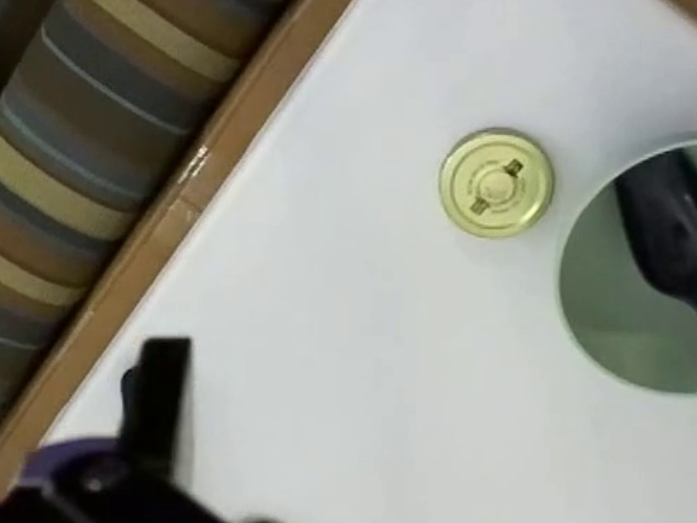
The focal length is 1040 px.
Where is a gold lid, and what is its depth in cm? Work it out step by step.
Pixel: (496, 168)
Edges: (440, 183), (552, 183)
Span in the image = 552 - 440 = 112 px
Actual span ≈ 6.6 cm
Depth = focal length × actual span / span in the image = 1040 × 6.6 / 112 = 61.3 cm
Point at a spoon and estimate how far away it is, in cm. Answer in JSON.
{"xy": [679, 236], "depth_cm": 58.4}
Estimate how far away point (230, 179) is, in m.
0.656
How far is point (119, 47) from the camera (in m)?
0.692
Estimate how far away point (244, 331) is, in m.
0.692
